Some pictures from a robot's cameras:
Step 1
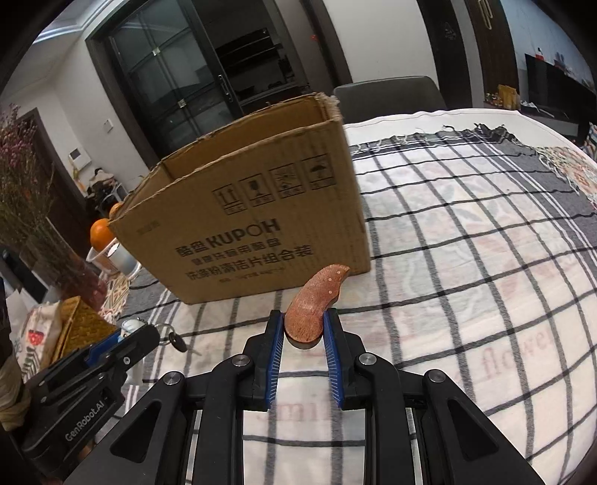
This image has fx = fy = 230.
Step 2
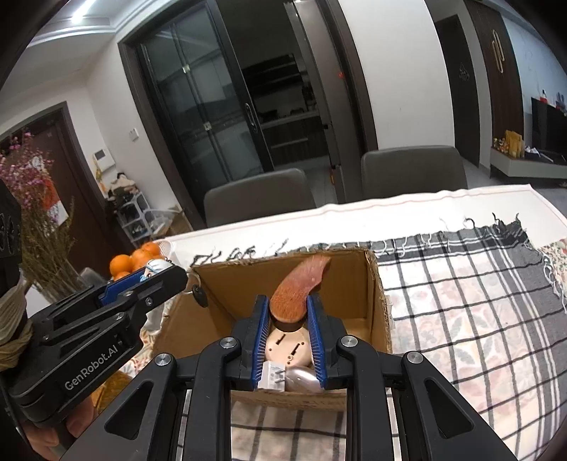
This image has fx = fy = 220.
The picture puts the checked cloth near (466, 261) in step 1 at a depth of 0.183 metres.
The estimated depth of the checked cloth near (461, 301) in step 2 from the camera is 0.261 metres.
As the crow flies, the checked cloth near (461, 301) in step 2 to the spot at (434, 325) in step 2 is 0.068 metres.
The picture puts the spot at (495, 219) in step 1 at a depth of 0.199 metres.
